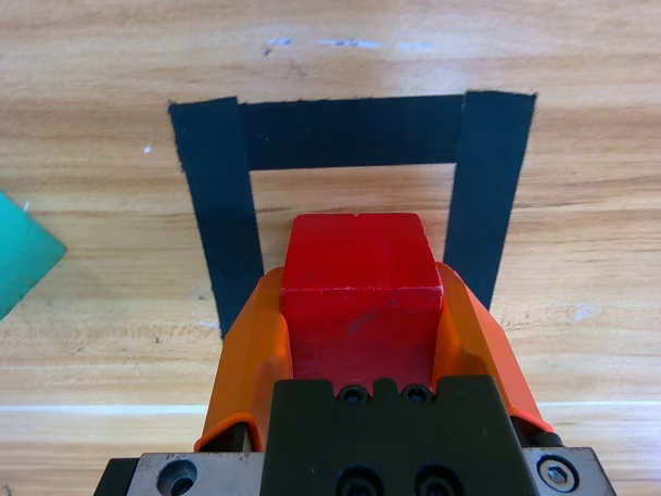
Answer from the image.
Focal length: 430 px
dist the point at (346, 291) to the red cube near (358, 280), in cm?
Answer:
0.4 cm
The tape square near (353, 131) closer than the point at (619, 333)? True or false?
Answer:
true
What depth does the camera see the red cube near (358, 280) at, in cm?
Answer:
10.6 cm
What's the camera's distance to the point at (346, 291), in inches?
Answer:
4.1 in
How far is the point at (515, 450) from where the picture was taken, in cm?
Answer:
6.4 cm
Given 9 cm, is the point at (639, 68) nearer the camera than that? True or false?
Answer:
false
